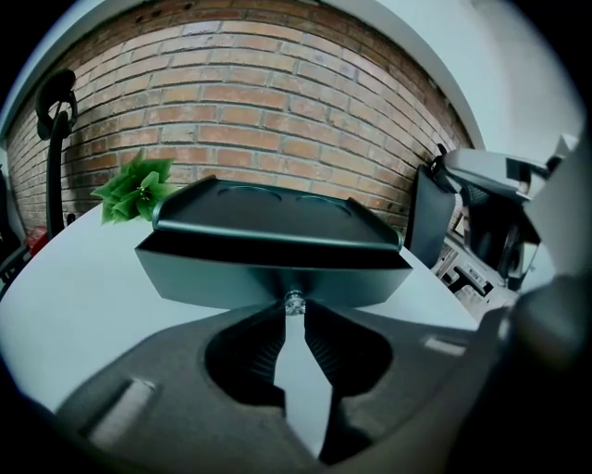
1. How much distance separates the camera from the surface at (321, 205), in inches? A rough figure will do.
7
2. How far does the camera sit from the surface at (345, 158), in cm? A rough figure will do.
41
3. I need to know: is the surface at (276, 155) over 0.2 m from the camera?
Yes
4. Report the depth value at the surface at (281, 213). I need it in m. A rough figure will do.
0.14
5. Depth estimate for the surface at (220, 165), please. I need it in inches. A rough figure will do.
14
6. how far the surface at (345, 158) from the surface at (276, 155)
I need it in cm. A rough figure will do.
23
